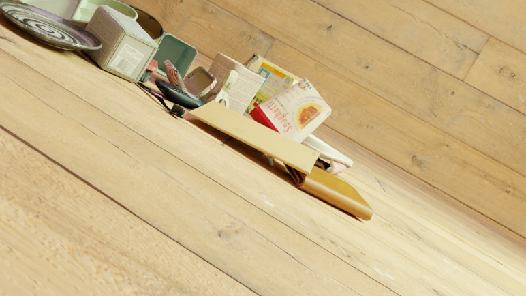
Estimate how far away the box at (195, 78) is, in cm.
125.6
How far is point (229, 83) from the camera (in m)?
1.256
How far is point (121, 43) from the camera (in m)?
1.026
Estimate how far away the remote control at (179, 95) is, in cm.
112.4
